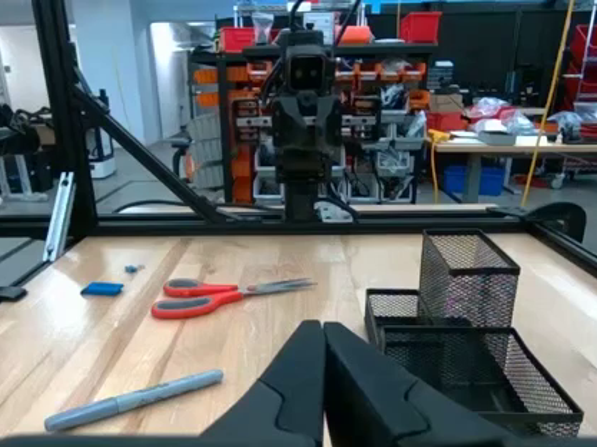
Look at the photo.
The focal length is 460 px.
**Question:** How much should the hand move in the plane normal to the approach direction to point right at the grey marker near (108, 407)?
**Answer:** Left 5.4in / down 6.7in

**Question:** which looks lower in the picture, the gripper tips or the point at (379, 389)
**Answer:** The point at (379, 389)

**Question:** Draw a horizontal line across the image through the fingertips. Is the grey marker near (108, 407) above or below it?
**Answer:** Below

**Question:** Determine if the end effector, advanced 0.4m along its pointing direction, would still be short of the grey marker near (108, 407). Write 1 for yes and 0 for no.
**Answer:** 0

